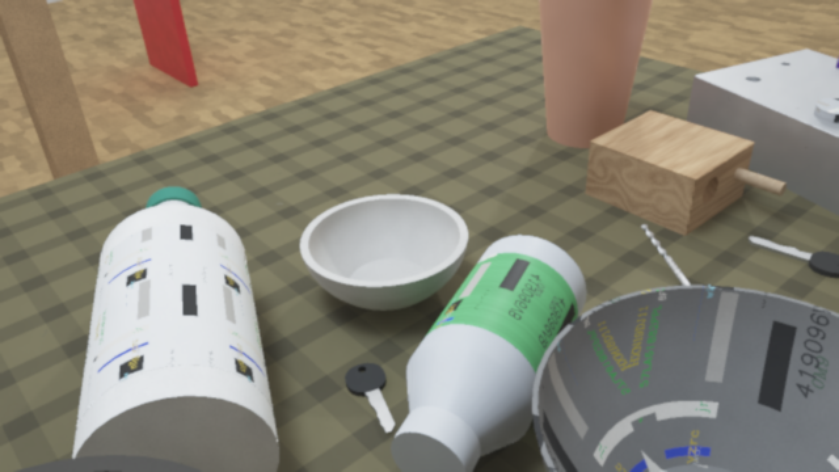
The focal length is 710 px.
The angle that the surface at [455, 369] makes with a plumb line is 59°.
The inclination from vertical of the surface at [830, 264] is 89°.
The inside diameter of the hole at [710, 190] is 1.7cm.
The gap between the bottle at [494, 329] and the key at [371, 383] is 1.4cm.
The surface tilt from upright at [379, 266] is 89°.
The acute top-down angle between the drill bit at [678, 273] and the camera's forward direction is 4°.
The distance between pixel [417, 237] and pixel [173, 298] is 16.0cm.
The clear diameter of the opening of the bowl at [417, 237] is 7.9cm.
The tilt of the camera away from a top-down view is 57°.
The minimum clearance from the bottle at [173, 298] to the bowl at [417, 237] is 2.7cm.
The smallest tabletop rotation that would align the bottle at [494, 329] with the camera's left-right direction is 64°.
